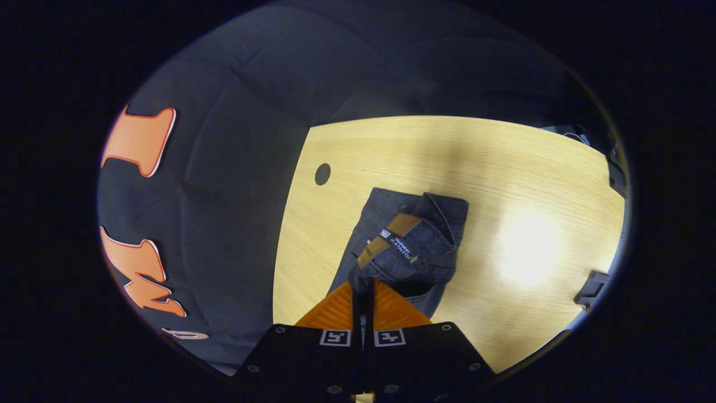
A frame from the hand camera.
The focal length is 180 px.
Input: From where this photo was taken, how far away is pixel x=328, y=74? Roughly is fine.
Output: 39 cm
Input: Depth estimate for pixel x=304, y=254, please. Roughly is fine.
Output: 40 cm
Input: Checking: how far is pixel x=289, y=98 from my camera right now? Roughly is fine.
Output: 39 cm
Input: The desk at x=503, y=168 — depth? Roughly is fine.
Output: 17 cm
Input: Please estimate how far the desk at x=503, y=168 lies from pixel x=479, y=281. Roughly is fine.
Output: 17 cm
